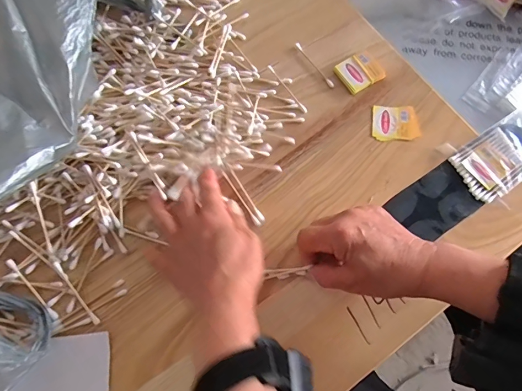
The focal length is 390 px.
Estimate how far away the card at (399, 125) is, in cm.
43.3
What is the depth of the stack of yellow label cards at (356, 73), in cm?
45.0
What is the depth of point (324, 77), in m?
0.450
